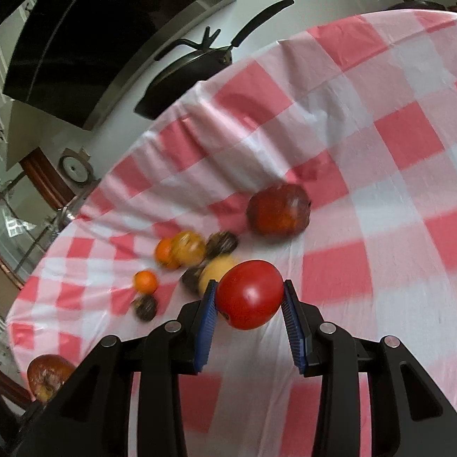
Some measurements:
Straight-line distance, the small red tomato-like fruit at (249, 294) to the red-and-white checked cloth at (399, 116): 20.6 cm.
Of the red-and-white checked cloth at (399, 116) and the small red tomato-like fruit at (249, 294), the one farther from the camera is the red-and-white checked cloth.
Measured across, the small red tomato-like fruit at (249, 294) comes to 3.7 cm.
